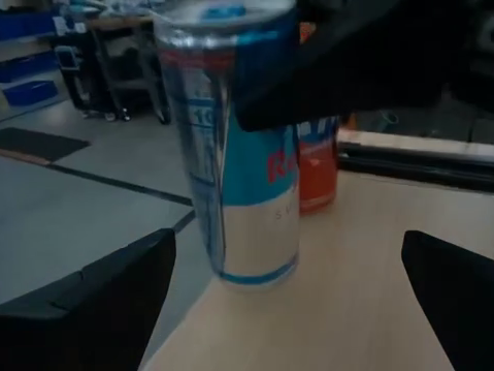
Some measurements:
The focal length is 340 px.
Q: Tell me how far the end effector's fingertips are from the can located at column 224, row 40. I need it in cm. Reply in plain English.
A: Around 7.0 centimetres, I'd say.
